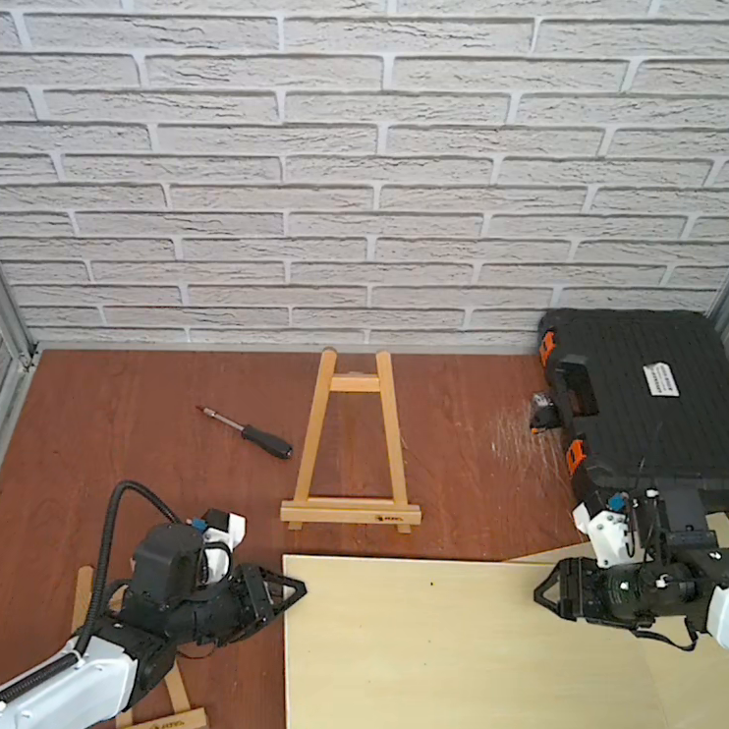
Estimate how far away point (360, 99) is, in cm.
93.1
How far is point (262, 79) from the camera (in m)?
0.914
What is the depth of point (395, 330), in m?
1.245
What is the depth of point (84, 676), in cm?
57.4
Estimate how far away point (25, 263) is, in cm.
114.1
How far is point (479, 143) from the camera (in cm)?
98.4
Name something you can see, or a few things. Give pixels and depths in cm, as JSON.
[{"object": "black screwdriver", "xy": [273, 445], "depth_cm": 109.0}, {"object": "small black orange tool", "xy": [544, 416], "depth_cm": 113.1}]
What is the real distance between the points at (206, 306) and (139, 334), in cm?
14.5
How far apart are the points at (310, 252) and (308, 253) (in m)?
0.009
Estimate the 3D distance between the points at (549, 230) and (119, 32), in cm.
66.4
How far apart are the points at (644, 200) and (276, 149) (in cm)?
54.8
